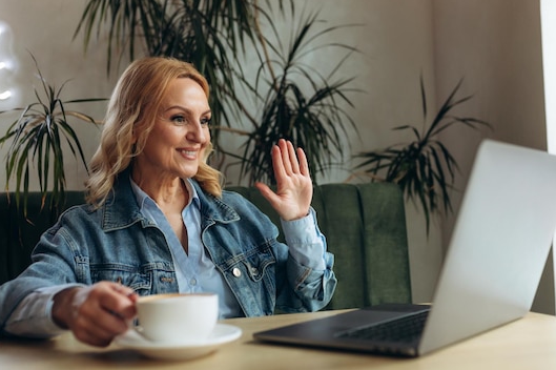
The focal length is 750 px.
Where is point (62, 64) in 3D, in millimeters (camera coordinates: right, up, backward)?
(-834, 466, -2907)

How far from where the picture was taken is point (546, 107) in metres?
2.59

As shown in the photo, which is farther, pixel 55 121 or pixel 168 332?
pixel 55 121

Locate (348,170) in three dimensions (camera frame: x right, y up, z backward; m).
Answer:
(0.31, 0.06, -3.28)

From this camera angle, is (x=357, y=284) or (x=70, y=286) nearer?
(x=70, y=286)

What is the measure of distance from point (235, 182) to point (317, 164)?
0.36 m

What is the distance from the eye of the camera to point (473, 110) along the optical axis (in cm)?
308

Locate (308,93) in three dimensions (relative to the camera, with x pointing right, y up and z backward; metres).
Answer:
(0.13, 0.40, -3.26)

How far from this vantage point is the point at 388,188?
2458 mm

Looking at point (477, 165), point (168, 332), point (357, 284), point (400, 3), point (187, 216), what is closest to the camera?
point (477, 165)

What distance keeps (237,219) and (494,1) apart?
1711mm

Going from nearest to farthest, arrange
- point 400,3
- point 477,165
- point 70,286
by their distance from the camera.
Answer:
point 477,165 < point 70,286 < point 400,3

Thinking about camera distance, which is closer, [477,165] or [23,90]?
[477,165]

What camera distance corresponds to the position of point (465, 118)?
3.10 meters

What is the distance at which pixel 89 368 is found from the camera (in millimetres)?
879

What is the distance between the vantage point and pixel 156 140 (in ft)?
5.87

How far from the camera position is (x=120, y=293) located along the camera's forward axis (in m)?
0.93

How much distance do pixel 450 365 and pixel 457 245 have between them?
14 cm

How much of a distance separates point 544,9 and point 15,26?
1945 mm

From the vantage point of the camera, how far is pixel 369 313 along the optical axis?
1.18 meters

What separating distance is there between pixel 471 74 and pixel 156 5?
131cm

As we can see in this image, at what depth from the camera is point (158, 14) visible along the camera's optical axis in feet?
9.17

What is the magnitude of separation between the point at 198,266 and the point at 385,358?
0.86 metres
